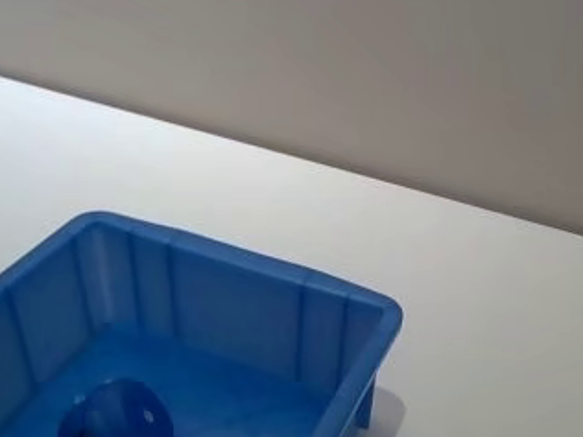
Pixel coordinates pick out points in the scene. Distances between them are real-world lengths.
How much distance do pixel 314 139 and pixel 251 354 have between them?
0.257 metres

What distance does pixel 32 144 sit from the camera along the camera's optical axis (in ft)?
2.006

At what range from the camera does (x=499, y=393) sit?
0.401 metres

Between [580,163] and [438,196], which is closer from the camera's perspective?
[580,163]

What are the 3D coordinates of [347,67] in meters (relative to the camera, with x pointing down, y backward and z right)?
(-0.115, -0.568, 0.044)

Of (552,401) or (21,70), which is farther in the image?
(21,70)

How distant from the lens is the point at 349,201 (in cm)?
56.6

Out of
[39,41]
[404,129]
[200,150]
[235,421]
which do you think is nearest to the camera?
[235,421]

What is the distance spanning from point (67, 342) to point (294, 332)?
0.396 feet

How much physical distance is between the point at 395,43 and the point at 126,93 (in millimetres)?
253

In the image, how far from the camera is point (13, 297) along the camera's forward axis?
1.174 ft

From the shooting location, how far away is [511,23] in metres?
0.495

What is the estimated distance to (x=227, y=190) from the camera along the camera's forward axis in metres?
0.571

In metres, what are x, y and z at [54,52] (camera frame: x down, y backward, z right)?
(-0.141, -0.681, -0.200)

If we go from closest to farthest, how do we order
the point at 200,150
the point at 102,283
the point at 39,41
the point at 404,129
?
the point at 102,283
the point at 404,129
the point at 200,150
the point at 39,41

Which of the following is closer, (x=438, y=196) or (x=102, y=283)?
(x=102, y=283)

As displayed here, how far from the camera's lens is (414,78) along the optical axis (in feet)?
1.797

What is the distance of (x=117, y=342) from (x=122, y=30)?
0.317 m

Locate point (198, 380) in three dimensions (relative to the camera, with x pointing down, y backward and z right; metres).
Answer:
(0.088, -0.397, -0.049)

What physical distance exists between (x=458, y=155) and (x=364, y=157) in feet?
0.261

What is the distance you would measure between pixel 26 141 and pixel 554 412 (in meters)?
0.452

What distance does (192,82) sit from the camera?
63.8cm

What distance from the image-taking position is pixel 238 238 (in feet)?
1.703
